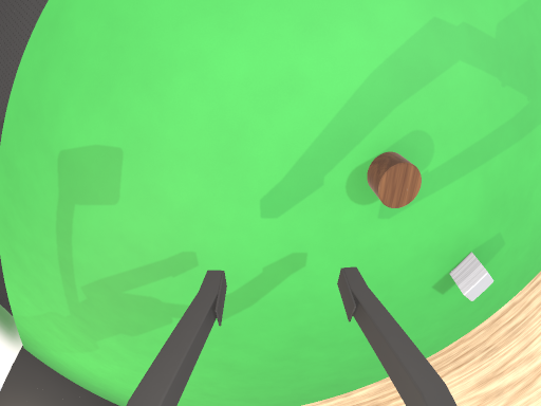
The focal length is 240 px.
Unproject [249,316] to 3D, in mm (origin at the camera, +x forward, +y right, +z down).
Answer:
(226, -21, 115)

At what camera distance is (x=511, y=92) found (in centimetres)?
11.0

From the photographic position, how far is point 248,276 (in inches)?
7.69

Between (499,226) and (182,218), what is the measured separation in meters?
0.309

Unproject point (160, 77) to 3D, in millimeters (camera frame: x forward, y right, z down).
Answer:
(119, -65, -74)

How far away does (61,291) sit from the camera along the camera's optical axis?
9.04 inches

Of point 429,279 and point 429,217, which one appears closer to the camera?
point 429,217

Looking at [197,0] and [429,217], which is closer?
[197,0]

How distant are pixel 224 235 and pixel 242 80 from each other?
0.107 m

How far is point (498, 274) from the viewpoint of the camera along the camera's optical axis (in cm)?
21.6

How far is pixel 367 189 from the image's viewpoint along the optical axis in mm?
156

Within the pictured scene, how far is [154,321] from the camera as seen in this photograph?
0.241m

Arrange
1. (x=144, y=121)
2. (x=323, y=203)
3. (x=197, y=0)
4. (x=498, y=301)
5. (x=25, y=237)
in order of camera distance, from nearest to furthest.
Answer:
(x=197, y=0) → (x=144, y=121) → (x=323, y=203) → (x=25, y=237) → (x=498, y=301)

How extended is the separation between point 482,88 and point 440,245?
141 mm

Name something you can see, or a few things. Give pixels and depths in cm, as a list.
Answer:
- cube (471,277): 17.5 cm
- cylinder (394,180): 12.9 cm

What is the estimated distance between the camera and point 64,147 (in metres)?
0.136

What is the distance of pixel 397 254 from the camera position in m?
0.186

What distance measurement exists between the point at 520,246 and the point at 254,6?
0.390 m
